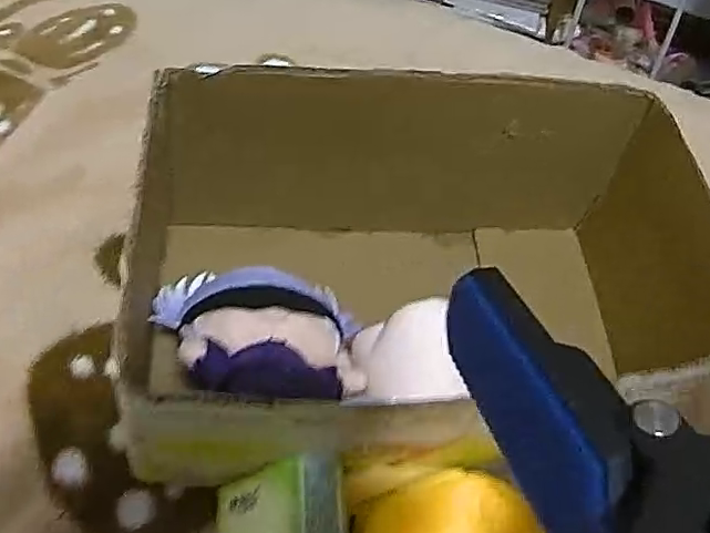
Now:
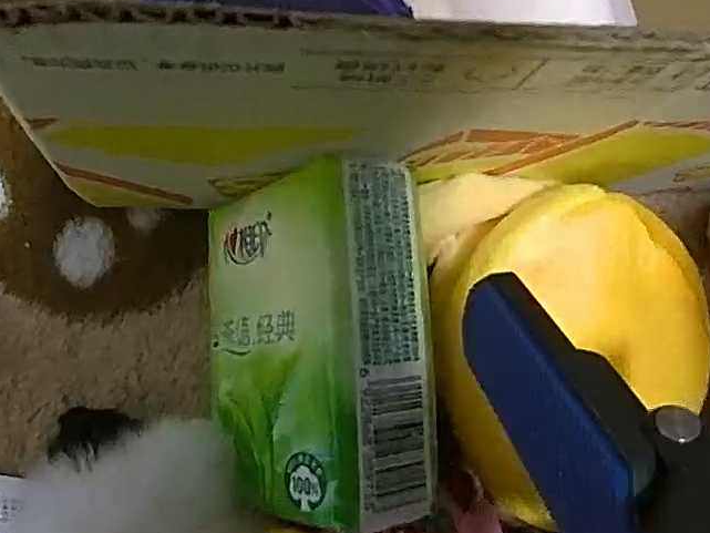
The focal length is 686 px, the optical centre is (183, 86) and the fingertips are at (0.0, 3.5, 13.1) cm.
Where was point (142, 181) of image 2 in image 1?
[182, 469]
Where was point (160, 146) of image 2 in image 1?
[198, 455]
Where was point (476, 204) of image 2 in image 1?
[381, 482]
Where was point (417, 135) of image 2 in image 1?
[345, 446]
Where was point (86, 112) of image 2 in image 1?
[163, 437]
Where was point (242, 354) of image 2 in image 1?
out of view
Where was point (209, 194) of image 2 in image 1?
[221, 478]
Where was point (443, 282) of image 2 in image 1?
[358, 528]
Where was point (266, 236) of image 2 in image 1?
[254, 500]
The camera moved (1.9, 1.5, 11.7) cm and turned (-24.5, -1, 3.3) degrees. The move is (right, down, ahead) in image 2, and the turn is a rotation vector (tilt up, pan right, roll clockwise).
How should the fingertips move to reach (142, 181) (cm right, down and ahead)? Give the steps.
Match in image 1: (182, 469)
Lens distortion: too large to triangulate
Estimated depth ~ 15.3 cm
Right of the camera = (x - centre x) * depth / focal length = (142 - 183) * 15.3 / 686 = -0.9 cm
Down from the camera = (y - centre y) * depth / focal length = (181 - 86) * 15.3 / 686 = 2.1 cm
Offset = (right, down, depth) - fingertips = (-0.9, 2.1, 15.3) - (0.0, 3.5, 13.1) = (-0.9, -1.4, 2.2) cm
Would closing now pinch that exact spot? no
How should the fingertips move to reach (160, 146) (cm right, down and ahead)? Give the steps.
Match in image 1: (198, 455)
Lens distortion: too large to triangulate
Estimated depth ~ 12.7 cm
Right of the camera = (x - centre x) * depth / focal length = (160 - 183) * 12.7 / 686 = -0.4 cm
Down from the camera = (y - centre y) * depth / focal length = (146 - 86) * 12.7 / 686 = 1.1 cm
Offset = (right, down, depth) - fingertips = (-0.4, 1.1, 12.7) - (0.0, 3.5, 13.1) = (-0.4, -2.4, -0.4) cm
Would closing now pinch that exact spot? no
